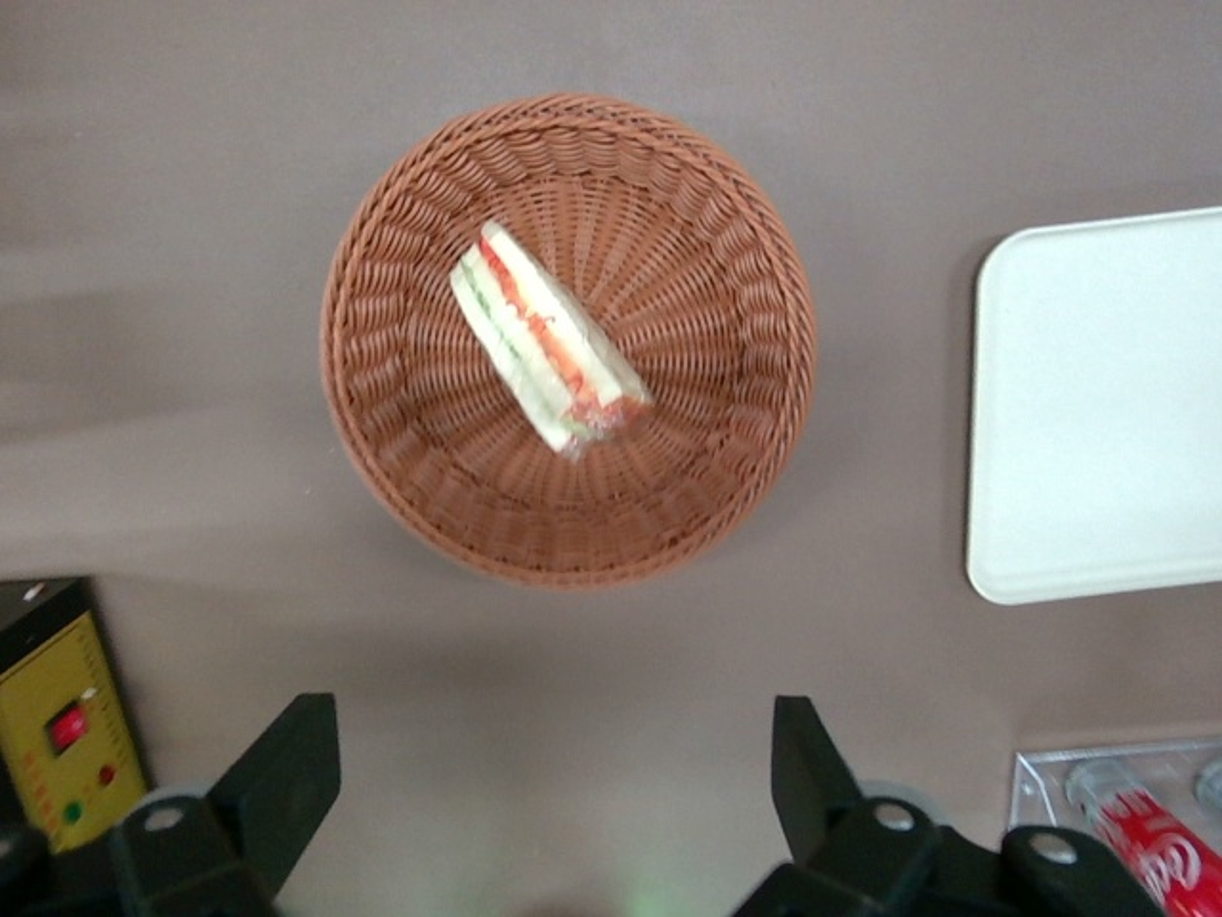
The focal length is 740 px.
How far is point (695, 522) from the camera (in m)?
0.481
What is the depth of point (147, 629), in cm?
55.1
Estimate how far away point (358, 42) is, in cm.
43.5
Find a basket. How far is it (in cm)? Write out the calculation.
Position in the image: (646, 220)
Endpoints: (321, 341), (814, 341)
Size in the image = 814 − 321 = 493 px
Physical size ≈ 28.9 cm
Distance = focal length × physical size ÷ size in the image = 740 × 28.9 ÷ 493 = 43.4 cm
